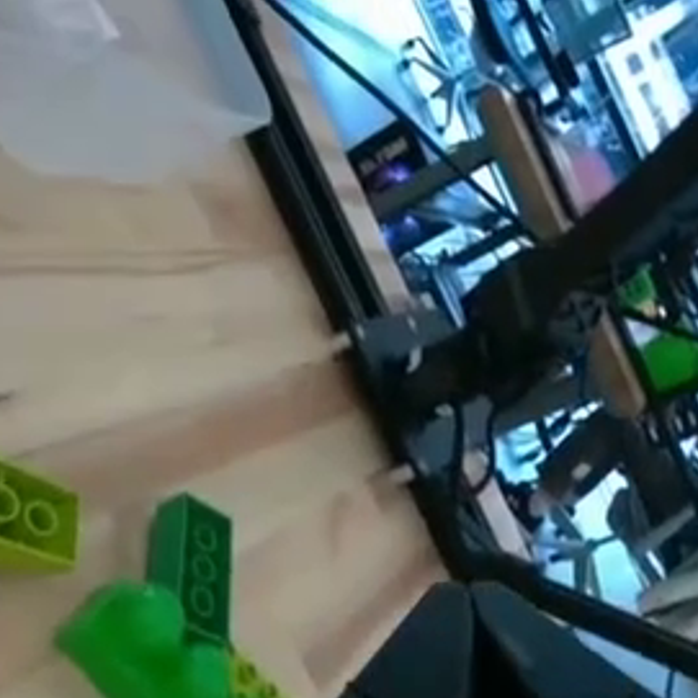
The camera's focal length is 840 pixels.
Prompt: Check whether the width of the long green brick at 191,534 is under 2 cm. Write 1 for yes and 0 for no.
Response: 0

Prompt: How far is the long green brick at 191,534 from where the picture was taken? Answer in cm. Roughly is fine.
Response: 37

